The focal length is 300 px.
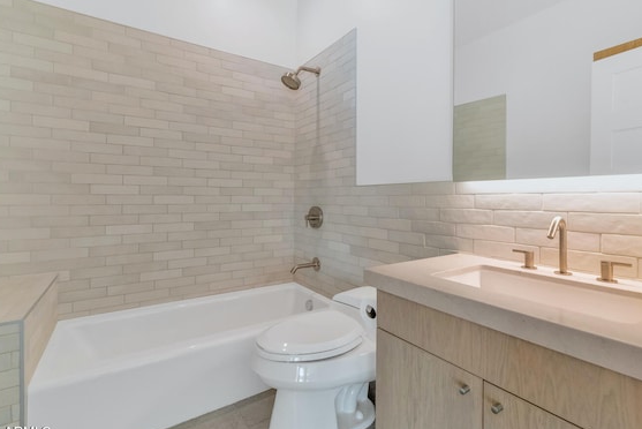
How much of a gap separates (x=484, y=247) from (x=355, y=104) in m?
1.20

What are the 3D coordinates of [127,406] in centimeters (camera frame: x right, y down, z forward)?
(-89, 89, 148)

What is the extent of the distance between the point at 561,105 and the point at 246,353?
1841 mm

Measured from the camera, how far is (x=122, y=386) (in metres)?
1.46

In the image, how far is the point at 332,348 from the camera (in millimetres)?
1325

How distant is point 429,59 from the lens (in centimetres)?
149

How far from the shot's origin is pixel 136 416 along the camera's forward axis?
1.50 metres

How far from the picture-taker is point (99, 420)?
1.43m

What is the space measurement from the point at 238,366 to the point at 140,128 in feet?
5.27

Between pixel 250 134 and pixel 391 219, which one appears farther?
pixel 250 134

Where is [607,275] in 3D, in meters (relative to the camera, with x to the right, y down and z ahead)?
(0.87, 0.18, 0.88)

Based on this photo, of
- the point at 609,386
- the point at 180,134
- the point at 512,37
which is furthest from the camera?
the point at 180,134

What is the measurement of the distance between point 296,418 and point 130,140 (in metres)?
1.89

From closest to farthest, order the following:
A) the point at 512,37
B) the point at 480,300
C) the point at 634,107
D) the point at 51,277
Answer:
the point at 480,300 < the point at 634,107 < the point at 512,37 < the point at 51,277

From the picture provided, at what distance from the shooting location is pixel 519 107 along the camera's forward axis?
45.7 inches

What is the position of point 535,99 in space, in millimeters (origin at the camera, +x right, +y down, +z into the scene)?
(813, -435, 1106)

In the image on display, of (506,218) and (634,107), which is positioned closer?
(634,107)

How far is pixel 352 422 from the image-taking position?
5.05 feet

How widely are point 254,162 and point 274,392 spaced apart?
162cm

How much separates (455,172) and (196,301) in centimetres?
190

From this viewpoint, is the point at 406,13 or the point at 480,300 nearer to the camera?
the point at 480,300

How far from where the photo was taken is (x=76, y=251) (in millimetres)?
1891

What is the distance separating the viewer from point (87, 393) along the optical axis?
1.39 m
